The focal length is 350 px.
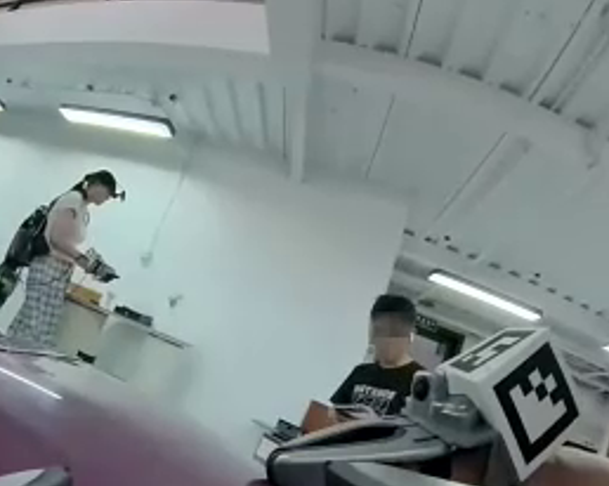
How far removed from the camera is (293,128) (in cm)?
247.0

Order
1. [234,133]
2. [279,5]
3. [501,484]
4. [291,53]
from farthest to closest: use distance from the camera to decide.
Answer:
[234,133] → [291,53] → [279,5] → [501,484]

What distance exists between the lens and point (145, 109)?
3016mm

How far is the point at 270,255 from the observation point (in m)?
2.892

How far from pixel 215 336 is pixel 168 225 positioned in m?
1.060

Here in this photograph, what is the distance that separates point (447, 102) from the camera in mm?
1965

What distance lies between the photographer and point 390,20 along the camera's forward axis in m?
1.797

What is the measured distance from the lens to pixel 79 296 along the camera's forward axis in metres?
2.259

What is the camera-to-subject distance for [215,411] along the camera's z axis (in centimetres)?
244.3

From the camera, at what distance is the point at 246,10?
2.043m

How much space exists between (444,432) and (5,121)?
5.075 metres

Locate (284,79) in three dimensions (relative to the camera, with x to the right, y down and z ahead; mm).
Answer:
(-83, -953, 2043)

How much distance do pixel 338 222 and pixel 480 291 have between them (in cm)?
152.8

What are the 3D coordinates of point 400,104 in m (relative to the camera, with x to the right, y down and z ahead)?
(0.631, -0.879, 2.332)

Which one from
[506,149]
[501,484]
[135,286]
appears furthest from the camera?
[135,286]

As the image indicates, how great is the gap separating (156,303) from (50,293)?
3.523 ft

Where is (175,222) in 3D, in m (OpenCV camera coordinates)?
(-1.088, -0.192, 2.934)

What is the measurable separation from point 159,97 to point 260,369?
242.5 centimetres

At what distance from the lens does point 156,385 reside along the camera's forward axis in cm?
216.3

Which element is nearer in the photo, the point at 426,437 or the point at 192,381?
the point at 426,437

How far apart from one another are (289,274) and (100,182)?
157.6cm

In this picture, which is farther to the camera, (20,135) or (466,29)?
(20,135)

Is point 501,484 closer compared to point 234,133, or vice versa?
point 501,484
